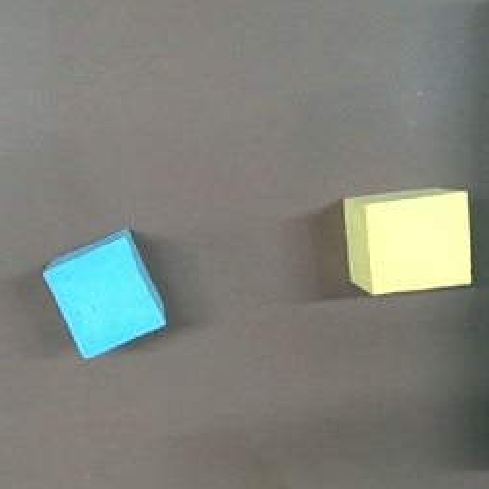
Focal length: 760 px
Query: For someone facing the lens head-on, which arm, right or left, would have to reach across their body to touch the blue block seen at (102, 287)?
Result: left
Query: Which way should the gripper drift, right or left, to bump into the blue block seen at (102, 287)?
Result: left
